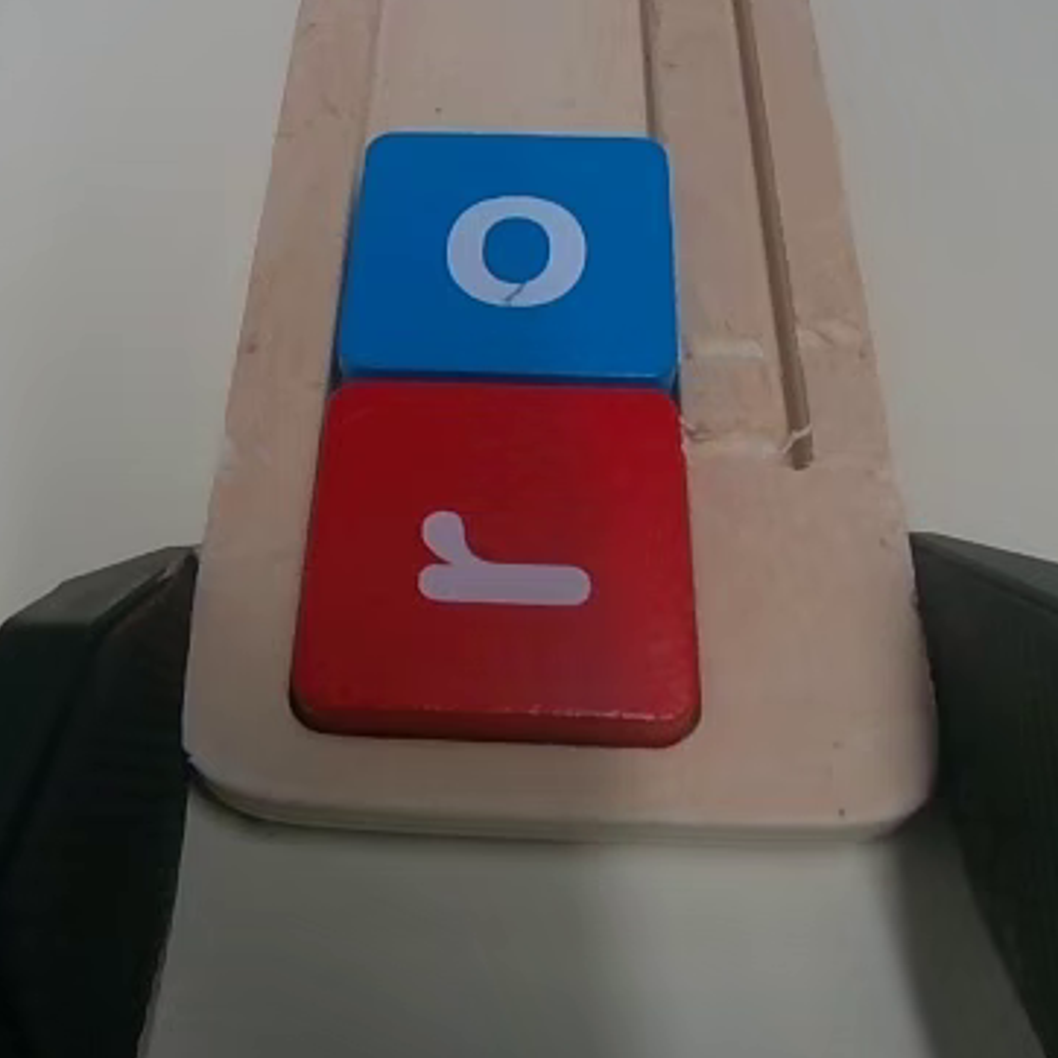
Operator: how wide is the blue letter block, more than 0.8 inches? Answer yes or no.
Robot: Yes.
